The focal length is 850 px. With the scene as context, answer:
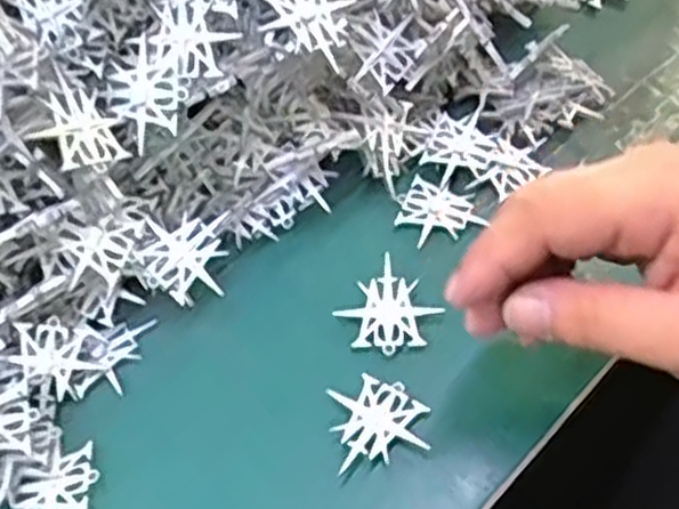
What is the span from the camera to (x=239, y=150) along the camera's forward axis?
353 millimetres

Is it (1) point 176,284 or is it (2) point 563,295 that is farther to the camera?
(1) point 176,284

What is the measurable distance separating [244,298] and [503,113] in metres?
0.143

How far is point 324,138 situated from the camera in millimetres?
363

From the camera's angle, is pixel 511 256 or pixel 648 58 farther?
pixel 648 58

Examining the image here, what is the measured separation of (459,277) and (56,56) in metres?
0.166

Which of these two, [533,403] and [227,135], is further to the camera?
[227,135]

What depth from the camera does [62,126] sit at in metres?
0.293

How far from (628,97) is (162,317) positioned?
0.228 meters

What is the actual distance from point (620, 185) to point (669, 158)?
0.016 meters

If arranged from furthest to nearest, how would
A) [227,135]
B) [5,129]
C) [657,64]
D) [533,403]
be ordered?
[657,64] > [227,135] > [533,403] > [5,129]

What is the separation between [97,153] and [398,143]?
0.428ft

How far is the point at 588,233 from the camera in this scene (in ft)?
0.795

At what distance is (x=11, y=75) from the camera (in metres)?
0.283

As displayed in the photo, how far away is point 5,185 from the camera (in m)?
0.304

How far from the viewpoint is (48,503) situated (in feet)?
0.998

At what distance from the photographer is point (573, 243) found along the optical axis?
0.244 metres

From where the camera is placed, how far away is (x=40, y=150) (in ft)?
1.005

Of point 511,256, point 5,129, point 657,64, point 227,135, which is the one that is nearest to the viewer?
point 511,256

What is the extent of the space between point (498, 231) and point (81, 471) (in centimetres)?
17.4

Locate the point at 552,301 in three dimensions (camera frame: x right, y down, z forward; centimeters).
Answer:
(6.4, 1.4, 25.7)

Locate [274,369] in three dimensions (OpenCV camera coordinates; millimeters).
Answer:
(-25, 44, 331)

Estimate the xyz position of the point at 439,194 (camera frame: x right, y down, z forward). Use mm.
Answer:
(43, -26, 366)
